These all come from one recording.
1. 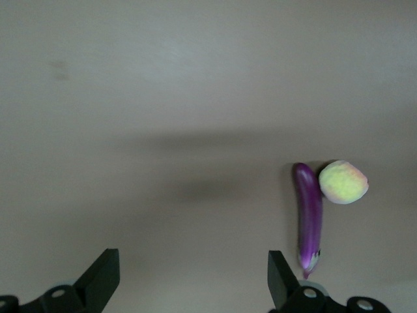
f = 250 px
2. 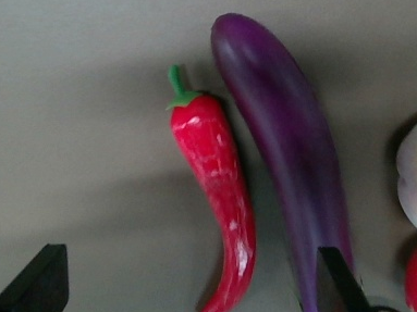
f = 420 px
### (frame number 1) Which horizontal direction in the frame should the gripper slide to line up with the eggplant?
right

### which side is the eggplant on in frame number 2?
right

